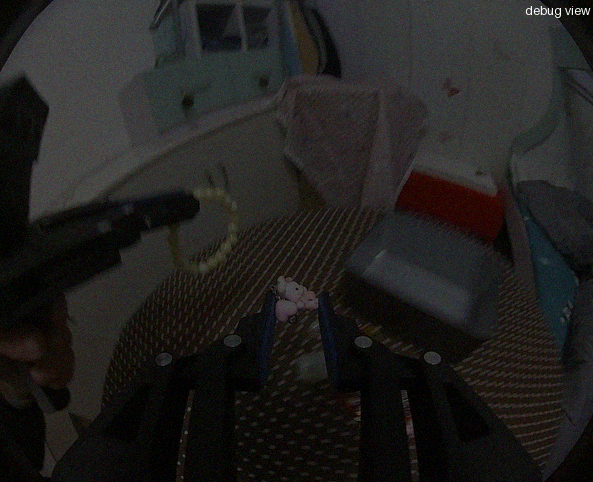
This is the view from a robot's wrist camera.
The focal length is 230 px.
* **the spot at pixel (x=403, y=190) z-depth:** 1.25 metres.
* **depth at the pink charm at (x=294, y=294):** 0.12 metres.
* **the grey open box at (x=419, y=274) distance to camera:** 0.24 metres.
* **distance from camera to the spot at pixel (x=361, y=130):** 0.81 metres.
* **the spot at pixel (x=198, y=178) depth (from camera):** 0.72 metres.
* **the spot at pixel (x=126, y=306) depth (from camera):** 0.61 metres.
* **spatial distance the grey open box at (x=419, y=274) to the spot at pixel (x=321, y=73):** 1.31 metres.
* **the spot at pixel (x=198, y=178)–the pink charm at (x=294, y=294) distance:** 0.73 metres.
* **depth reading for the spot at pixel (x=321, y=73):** 1.06 metres.
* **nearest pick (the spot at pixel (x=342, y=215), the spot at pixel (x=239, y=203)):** The spot at pixel (x=342, y=215).
